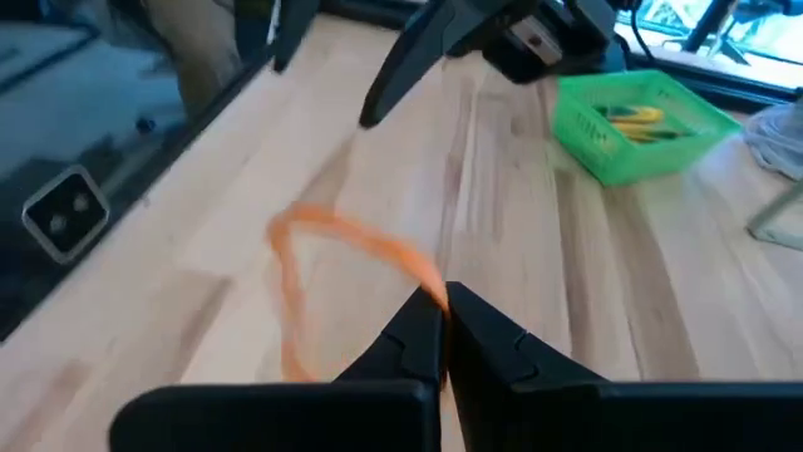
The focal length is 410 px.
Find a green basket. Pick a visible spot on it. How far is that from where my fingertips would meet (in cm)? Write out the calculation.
Where the fingertips would meet: pixel (448, 295), depth ≈ 10.9 cm
Green basket: pixel (590, 126), depth ≈ 37.9 cm
Forward = object depth - fingertip depth = 37.9 - 10.9 = 27.0 cm
Right of the fingertips ≈ 15.9 cm
Down from the fingertips ≈ -11.2 cm
Straight-line distance = √(forward² + right² + down²) = √(27.0² + 15.9² + (-11.2)²) = 33.3 cm
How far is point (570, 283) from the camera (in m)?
0.301
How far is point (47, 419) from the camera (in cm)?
19.4
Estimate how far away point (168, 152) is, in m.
0.327
